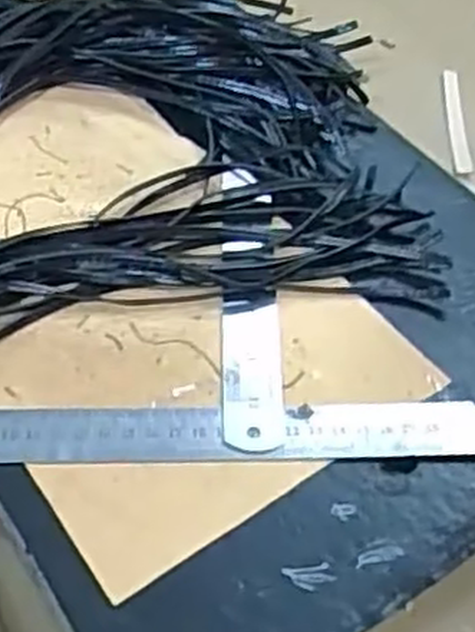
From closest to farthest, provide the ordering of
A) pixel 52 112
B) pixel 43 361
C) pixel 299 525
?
pixel 299 525 < pixel 43 361 < pixel 52 112

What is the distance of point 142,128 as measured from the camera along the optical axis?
1.690 feet

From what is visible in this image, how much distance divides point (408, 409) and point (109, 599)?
0.151m

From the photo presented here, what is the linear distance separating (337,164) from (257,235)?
0.247 ft

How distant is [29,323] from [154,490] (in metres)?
0.104

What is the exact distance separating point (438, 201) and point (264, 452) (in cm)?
18.0

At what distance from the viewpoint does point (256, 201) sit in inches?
18.57

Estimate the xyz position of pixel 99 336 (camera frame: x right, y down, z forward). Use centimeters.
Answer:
(-6.4, 0.9, 42.1)

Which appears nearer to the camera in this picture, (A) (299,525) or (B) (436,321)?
(A) (299,525)

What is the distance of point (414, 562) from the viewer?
14.38 inches

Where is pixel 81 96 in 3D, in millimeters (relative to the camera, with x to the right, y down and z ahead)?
(-93, -131, 530)

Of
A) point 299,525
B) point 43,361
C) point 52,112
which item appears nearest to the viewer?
point 299,525

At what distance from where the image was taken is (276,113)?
0.506 m

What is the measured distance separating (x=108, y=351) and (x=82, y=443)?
0.166 ft

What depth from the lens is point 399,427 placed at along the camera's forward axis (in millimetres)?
399

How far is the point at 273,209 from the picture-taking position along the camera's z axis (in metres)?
0.472

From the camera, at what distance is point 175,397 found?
0.401m

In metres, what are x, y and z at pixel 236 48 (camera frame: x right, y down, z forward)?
(-0.001, -0.155, 0.519)

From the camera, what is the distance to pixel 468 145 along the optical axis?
1.860 feet

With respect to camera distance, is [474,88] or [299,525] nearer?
[299,525]

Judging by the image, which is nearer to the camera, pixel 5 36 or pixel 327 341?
pixel 327 341

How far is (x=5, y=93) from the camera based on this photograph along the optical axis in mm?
515

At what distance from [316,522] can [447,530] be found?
0.170 ft
